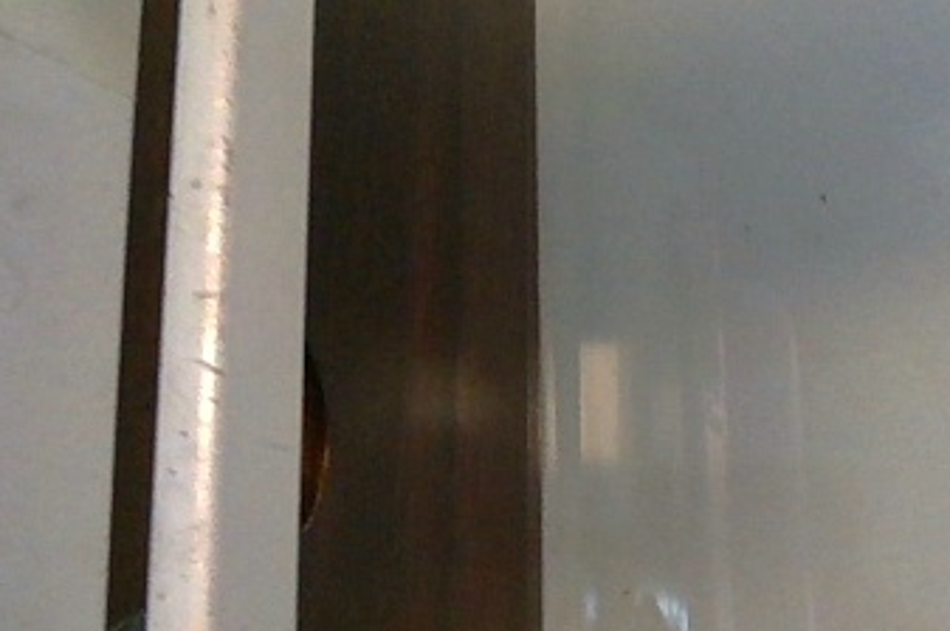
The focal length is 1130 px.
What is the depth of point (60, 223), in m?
0.120
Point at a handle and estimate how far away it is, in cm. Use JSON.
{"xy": [224, 291], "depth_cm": 9.9}
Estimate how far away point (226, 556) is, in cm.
9.6
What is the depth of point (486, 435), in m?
0.239
